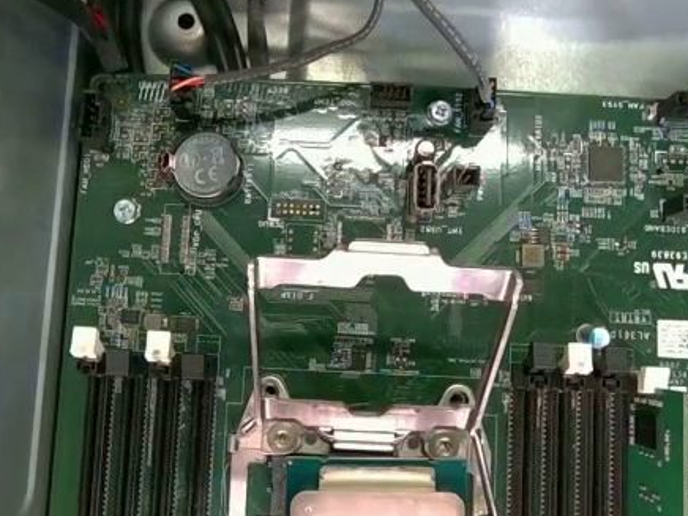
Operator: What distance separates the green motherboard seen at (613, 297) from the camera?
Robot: 191 mm.
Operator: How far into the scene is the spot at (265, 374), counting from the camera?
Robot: 184 mm.
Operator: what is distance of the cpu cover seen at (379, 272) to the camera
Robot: 140 mm.
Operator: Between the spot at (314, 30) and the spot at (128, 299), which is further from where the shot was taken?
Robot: The spot at (314, 30).
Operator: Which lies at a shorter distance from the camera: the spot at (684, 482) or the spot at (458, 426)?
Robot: The spot at (684, 482).
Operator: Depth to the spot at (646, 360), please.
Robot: 189 mm.
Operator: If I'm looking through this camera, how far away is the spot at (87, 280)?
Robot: 187 mm.
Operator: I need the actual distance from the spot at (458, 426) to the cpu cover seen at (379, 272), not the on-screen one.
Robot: 65 mm.
